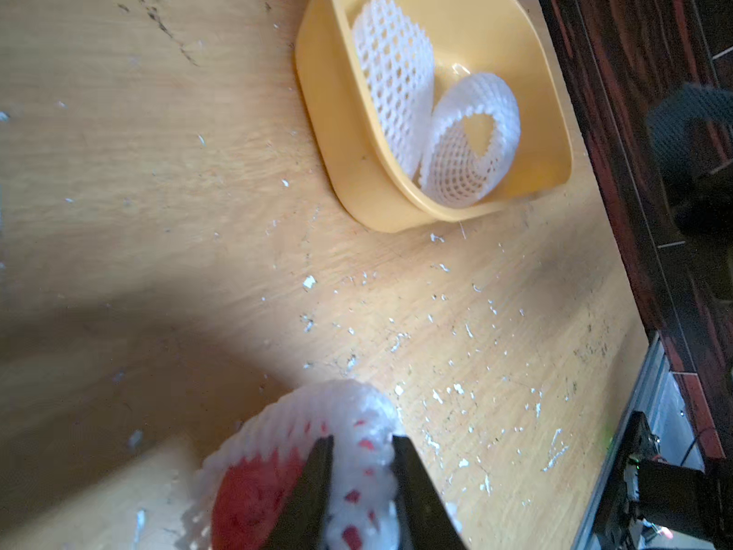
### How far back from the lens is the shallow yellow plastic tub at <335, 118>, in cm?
about 16.8 cm

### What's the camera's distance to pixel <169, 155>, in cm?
about 14.8 cm

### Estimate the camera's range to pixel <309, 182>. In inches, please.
about 7.6 in

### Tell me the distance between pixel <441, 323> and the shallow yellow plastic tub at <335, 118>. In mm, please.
about 157 mm

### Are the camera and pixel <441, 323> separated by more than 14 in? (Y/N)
N

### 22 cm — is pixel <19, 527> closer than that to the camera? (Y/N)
Y

